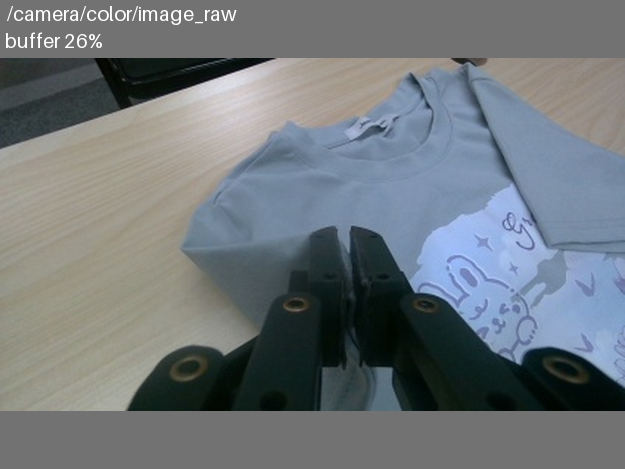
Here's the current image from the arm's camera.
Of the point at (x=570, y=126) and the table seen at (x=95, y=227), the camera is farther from the point at (x=570, y=126).
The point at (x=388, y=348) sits 3.2in from the camera.
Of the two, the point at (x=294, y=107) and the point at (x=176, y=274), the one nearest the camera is the point at (x=176, y=274).
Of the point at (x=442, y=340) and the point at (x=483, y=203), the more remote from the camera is the point at (x=483, y=203).
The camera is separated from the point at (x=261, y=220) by 8.8in.
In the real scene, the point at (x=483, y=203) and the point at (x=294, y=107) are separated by 7.0in, point to point.
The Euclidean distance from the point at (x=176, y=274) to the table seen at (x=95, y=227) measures 2.6in.
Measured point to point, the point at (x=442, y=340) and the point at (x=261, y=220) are 7.0in apart.
